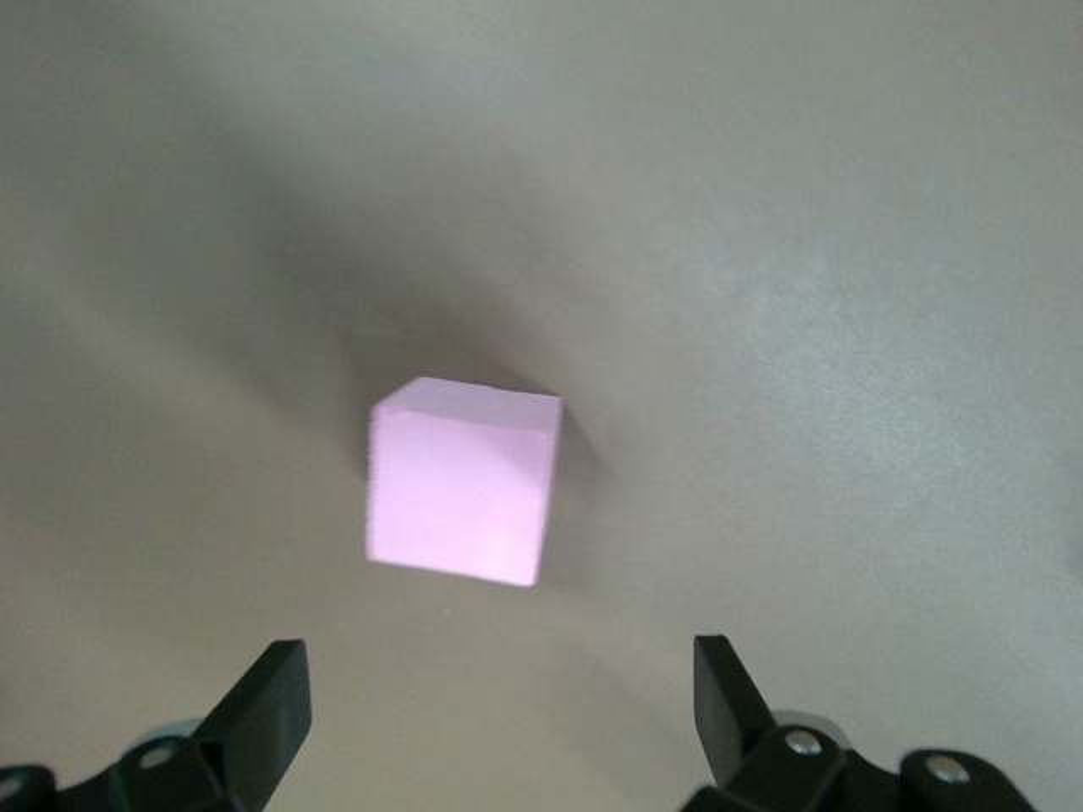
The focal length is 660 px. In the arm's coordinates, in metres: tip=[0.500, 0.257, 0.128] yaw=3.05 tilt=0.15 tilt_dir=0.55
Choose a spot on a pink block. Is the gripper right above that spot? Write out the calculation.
Pink block: pixel (461, 452)
Spot straight below the gripper: (537, 533)
Gap right in the picture ≈ -0.027 m
Gap up in the picture ≈ 0.030 m
Picture right, in the arm's axes = (cos(yaw), sin(yaw)) = (cos(3.05), sin(3.05)) = (-0.996, 0.091)
Picture up, in the arm's axes = (-sin(yaw), cos(yaw)) = (-0.091, -0.996)
Move = gap right · picture right + gap up · picture up = -0.027 · (-0.996, 0.091) + 0.030 · (-0.091, -0.996) = (0.024, -0.032) m
New position = tip + move = (0.500, 0.257) + (0.024, -0.032) = (0.524, 0.225) m
Distance to move = √(0.024² + (-0.032)²) = 0.040 m
Lined up (within 0.02 m)? 0.040 ≥ 0.02, so no
